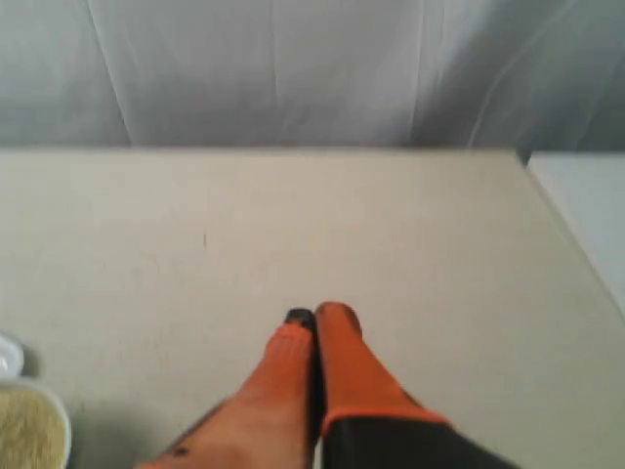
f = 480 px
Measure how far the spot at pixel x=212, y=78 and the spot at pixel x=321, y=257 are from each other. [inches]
From the spot at pixel x=212, y=78 to the spot at pixel x=321, y=257 it is 13.8 in.
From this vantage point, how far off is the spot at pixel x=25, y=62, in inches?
From where the picture was taken, the spot at pixel x=25, y=62 is about 28.2 in away.
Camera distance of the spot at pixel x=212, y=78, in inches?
Along the camera's viewing axis, the spot at pixel x=212, y=78 is 29.0 in out.
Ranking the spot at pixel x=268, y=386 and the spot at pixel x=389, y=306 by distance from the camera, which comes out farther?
Out of the spot at pixel x=268, y=386 and the spot at pixel x=389, y=306, the one further from the camera is the spot at pixel x=389, y=306.
